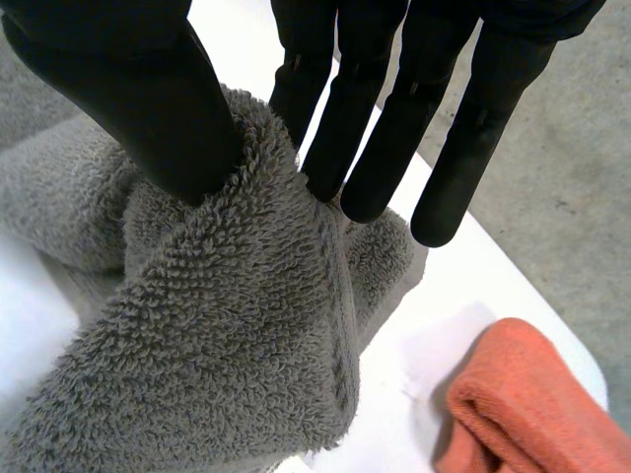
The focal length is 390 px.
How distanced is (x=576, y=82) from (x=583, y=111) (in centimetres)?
3.9

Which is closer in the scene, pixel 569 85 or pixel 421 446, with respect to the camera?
pixel 421 446

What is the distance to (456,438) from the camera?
0.274m

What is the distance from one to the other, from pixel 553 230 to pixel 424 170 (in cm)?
20.6

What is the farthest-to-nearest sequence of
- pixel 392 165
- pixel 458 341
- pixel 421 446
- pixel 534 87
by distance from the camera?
pixel 534 87, pixel 458 341, pixel 421 446, pixel 392 165

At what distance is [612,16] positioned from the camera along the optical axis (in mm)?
458

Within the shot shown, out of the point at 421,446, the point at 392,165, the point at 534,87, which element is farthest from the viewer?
the point at 534,87

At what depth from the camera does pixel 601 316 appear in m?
0.564

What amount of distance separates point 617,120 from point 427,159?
0.829 feet

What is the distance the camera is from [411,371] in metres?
0.319

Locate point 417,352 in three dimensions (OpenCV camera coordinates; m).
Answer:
(0.092, 0.104, 0.339)

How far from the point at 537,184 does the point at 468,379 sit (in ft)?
1.272

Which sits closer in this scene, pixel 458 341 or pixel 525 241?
pixel 458 341

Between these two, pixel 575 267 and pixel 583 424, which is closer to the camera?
pixel 583 424

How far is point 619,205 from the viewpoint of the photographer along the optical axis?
20.13 inches

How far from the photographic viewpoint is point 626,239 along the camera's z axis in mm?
519

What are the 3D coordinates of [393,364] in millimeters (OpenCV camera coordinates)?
(66, 106, 313)

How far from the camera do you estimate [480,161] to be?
11.8 centimetres

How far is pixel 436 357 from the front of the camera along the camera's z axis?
0.349m

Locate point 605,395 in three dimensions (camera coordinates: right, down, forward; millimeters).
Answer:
(417, 230, 545)

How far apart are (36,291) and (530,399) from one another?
33.0cm

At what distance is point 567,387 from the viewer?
35.4 centimetres

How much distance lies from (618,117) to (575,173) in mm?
81
